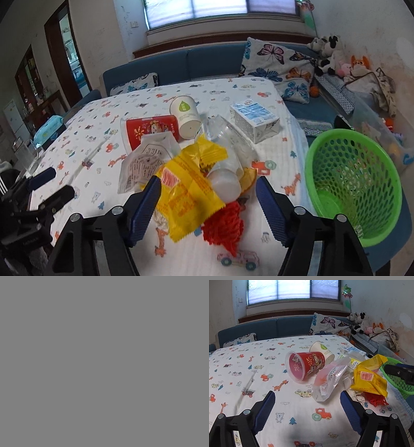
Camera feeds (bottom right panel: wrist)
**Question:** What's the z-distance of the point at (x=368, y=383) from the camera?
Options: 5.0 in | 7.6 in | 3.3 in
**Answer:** 7.6 in

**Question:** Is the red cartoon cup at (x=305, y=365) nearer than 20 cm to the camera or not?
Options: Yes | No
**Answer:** No

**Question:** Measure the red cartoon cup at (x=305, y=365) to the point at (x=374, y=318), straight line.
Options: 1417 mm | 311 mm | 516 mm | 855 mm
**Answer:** 1417 mm

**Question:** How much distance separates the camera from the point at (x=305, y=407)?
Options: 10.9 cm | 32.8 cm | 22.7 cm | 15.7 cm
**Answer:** 22.7 cm

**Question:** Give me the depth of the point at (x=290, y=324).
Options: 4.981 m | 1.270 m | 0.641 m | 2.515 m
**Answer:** 1.270 m

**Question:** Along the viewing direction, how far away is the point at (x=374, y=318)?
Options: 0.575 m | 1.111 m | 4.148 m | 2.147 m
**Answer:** 1.111 m

